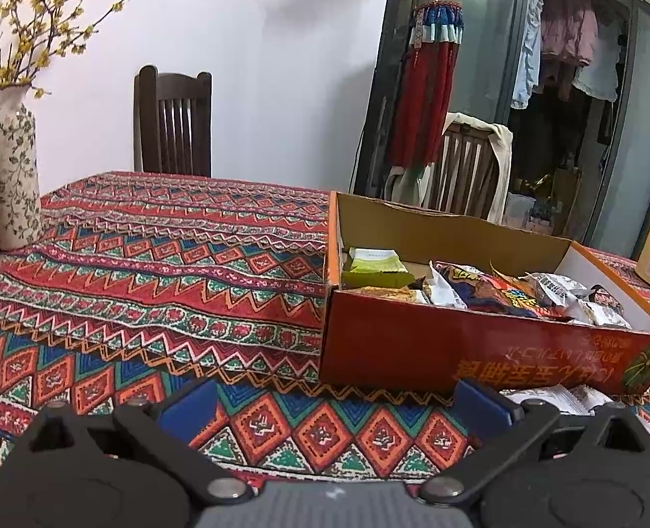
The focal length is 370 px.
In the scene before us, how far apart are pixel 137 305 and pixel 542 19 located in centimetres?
333.0

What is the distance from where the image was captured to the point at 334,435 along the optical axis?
19.6 cm

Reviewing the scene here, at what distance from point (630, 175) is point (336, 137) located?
201.7cm

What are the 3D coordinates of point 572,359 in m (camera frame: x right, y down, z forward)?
(0.179, 0.067, 0.220)

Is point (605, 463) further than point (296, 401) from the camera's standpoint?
No

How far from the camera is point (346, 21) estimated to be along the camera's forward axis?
5.251 feet

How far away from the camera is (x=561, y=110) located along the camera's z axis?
3032 mm

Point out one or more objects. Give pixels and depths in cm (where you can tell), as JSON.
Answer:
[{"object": "flowered vase", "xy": [14, 175]}, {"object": "open orange cardboard box", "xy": [487, 349], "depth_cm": 21.5}]

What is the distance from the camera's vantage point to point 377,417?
0.692 ft

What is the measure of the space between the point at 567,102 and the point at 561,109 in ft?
0.374

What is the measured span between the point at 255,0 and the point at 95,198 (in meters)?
1.344

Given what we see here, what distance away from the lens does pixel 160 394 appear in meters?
0.199

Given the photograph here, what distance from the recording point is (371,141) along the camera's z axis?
177.5 cm

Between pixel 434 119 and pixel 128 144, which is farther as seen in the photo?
pixel 434 119

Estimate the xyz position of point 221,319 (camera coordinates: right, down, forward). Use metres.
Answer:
(-0.081, 0.042, 0.282)

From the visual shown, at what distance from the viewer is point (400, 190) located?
1.604m

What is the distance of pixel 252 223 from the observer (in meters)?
0.484

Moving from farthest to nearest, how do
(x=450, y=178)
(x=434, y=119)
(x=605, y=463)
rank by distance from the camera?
(x=450, y=178) > (x=434, y=119) > (x=605, y=463)
